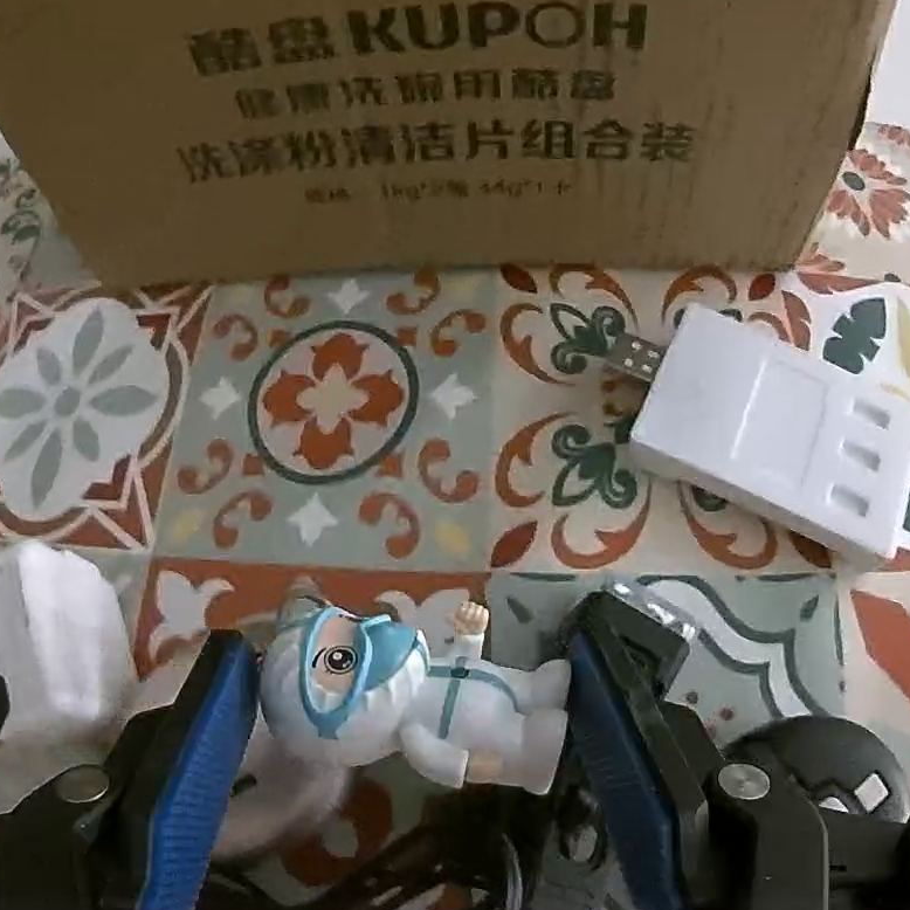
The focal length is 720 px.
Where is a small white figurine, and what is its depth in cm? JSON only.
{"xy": [354, 690], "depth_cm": 10.5}
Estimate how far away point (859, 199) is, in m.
0.216
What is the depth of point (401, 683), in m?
0.106
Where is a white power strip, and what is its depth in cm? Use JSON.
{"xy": [745, 416], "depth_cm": 16.8}
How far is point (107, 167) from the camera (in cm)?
17.7
